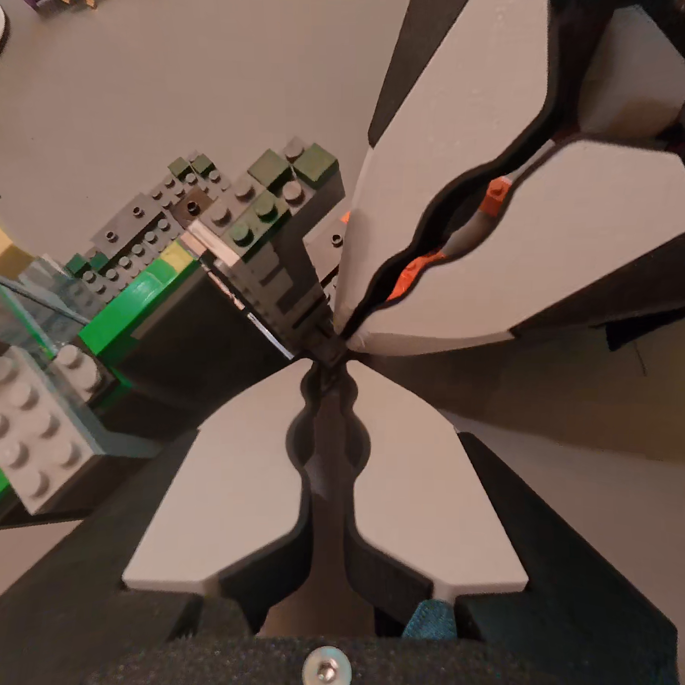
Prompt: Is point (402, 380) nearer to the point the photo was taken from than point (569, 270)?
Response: no

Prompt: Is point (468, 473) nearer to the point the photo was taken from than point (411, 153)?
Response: yes

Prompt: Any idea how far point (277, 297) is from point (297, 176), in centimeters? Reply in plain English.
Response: The distance from point (277, 297) to point (297, 176) is 3.0 centimetres.

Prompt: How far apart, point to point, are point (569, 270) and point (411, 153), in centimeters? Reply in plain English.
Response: The distance separating point (569, 270) and point (411, 153) is roughly 4.6 centimetres.

